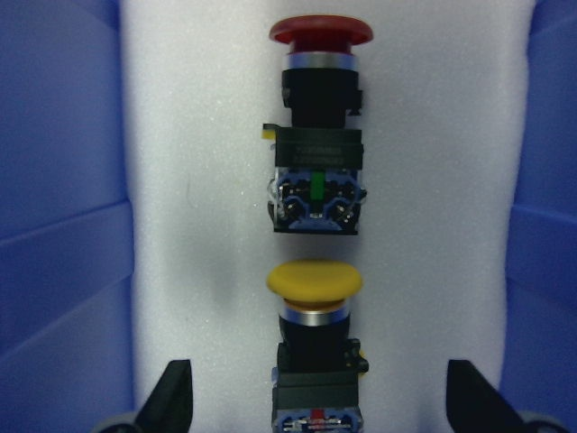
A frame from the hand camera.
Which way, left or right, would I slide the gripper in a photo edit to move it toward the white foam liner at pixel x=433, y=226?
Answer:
Right
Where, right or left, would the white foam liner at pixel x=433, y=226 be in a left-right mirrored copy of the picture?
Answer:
Left
